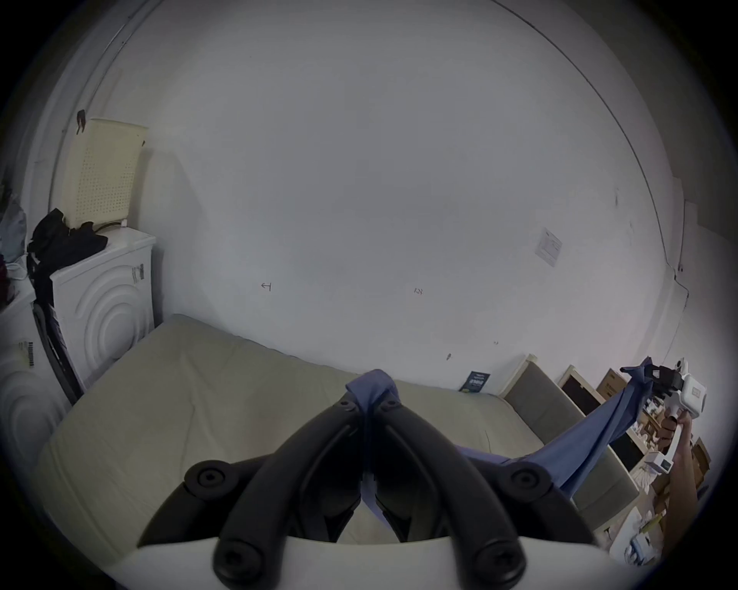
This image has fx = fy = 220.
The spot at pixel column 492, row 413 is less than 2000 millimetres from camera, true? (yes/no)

yes

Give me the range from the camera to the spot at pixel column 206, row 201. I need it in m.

around 0.722 metres

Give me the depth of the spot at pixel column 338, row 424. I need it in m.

around 0.077 metres

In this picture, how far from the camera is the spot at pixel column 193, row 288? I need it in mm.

around 845 millimetres

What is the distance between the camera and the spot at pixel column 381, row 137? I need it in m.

around 0.714 metres

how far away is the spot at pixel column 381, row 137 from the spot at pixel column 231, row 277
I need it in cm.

around 86.7 centimetres

